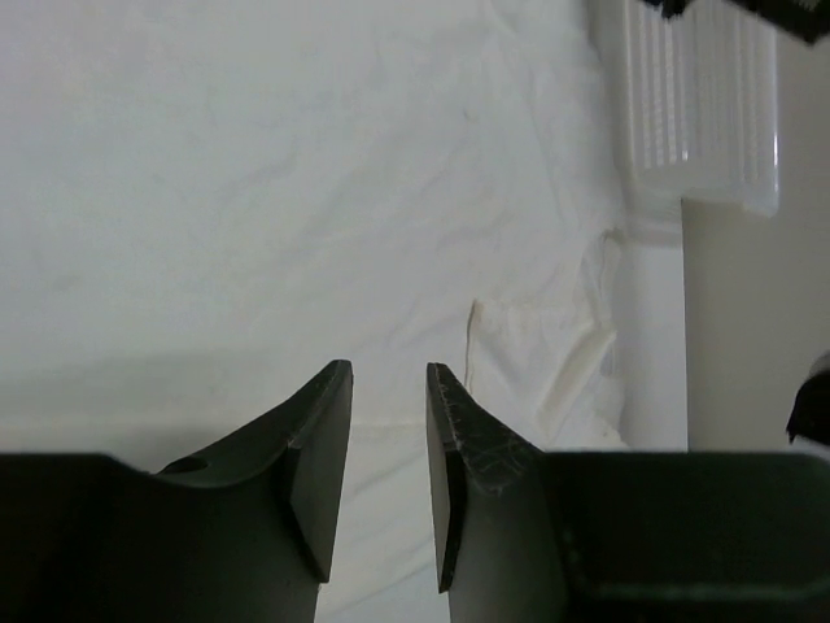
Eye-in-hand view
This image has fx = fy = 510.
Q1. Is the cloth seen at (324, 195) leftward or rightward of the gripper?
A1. left

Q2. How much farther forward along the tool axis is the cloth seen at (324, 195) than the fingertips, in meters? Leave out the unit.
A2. 0.126

